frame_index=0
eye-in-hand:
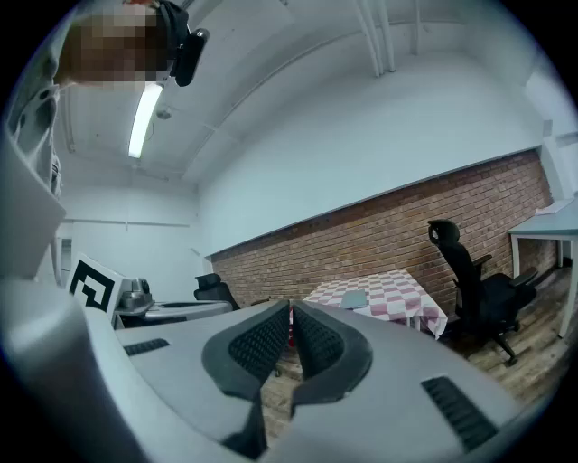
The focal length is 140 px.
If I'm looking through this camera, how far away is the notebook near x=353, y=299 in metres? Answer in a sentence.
The notebook near x=353, y=299 appears at a camera distance of 0.76 meters.
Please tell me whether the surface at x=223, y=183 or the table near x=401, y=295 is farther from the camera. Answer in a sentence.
Of the surface at x=223, y=183 and the table near x=401, y=295, the one sitting further away is the surface at x=223, y=183.
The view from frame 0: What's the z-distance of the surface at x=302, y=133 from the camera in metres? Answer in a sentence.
From where the picture was taken, the surface at x=302, y=133 is about 1.38 meters away.
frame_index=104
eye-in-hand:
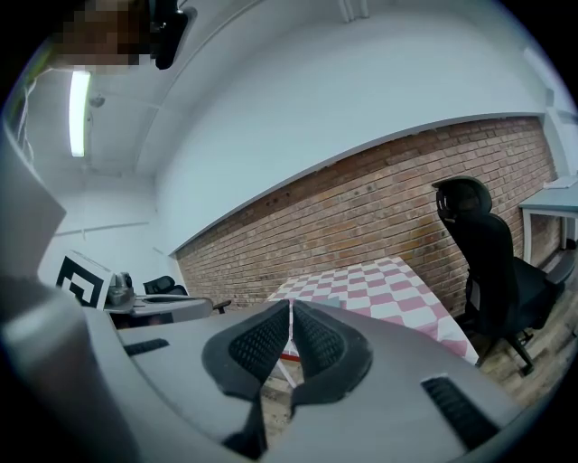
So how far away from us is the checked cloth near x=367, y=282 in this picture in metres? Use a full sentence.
The distance between the camera and the checked cloth near x=367, y=282 comes out to 0.58 meters.
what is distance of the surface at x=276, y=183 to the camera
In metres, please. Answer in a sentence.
From the lens, the surface at x=276, y=183 is about 0.88 meters away.
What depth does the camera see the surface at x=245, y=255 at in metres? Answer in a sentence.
The camera is separated from the surface at x=245, y=255 by 1.26 meters.
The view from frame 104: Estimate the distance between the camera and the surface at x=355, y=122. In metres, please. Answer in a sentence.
In camera coordinates, the surface at x=355, y=122 has a depth of 0.62 meters.
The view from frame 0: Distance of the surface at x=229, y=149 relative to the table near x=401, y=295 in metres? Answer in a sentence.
The vector from the table near x=401, y=295 to the surface at x=229, y=149 has a length of 2.98 meters.
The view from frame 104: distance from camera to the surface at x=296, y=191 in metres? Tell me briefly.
The depth of the surface at x=296, y=191 is 0.96 meters.
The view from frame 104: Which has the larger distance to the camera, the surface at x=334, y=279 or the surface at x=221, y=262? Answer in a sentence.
Looking at the surface at x=334, y=279 and the surface at x=221, y=262, the one further back is the surface at x=221, y=262.
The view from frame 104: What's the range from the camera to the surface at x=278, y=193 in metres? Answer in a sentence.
The distance between the lens and the surface at x=278, y=193 is 1.03 meters.
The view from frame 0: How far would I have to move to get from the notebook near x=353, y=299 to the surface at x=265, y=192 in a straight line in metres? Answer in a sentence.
From the notebook near x=353, y=299 to the surface at x=265, y=192 it is 1.47 meters.
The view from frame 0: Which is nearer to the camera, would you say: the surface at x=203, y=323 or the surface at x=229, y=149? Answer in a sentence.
Between the surface at x=203, y=323 and the surface at x=229, y=149, the lens is nearest to the surface at x=203, y=323.
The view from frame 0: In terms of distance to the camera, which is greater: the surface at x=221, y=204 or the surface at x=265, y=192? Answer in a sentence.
Out of the surface at x=221, y=204 and the surface at x=265, y=192, the one further from the camera is the surface at x=221, y=204.
